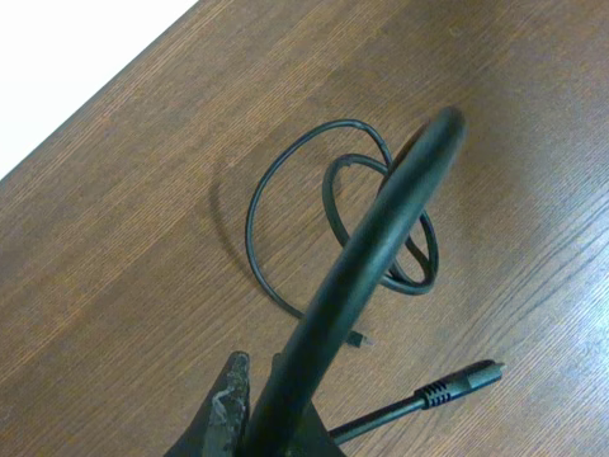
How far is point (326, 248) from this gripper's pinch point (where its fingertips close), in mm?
267

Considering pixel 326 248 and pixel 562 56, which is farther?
pixel 562 56

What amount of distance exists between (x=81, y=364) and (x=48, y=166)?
18.4 centimetres

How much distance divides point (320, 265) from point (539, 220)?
0.190m

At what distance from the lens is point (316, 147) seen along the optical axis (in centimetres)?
37.2

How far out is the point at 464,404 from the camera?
0.343 m

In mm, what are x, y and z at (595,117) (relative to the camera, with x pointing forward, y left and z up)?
(382, -253, 97)

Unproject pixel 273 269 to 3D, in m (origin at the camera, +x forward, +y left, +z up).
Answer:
(0.355, 0.028, -0.035)

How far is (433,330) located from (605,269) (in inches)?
5.98

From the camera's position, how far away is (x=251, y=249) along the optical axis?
355 millimetres

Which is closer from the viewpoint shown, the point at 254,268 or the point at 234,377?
the point at 234,377

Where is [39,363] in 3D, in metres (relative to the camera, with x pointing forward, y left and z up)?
(0.339, 0.231, -0.118)

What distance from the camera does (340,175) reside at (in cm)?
36.9

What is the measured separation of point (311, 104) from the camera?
378 mm

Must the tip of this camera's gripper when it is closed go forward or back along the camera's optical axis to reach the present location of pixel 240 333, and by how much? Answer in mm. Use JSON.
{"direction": "forward", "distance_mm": 252}

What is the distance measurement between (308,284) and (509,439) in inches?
7.86

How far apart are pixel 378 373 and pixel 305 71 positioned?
274 mm

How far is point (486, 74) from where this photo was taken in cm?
38.6

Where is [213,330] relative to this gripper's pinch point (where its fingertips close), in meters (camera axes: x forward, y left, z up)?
(0.252, 0.068, -0.053)

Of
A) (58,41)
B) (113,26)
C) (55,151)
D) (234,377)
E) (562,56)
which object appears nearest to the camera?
(234,377)

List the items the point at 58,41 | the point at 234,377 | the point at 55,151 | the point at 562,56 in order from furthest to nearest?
1. the point at 562,56
2. the point at 55,151
3. the point at 58,41
4. the point at 234,377

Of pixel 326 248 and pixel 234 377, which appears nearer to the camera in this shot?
pixel 234 377

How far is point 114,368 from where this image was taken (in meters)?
0.340

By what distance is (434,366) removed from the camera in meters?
0.347

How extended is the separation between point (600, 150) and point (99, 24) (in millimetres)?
438

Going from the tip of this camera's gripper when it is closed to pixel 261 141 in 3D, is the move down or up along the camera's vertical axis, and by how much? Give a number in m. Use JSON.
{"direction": "up", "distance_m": 0.113}

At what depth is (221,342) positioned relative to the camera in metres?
0.345
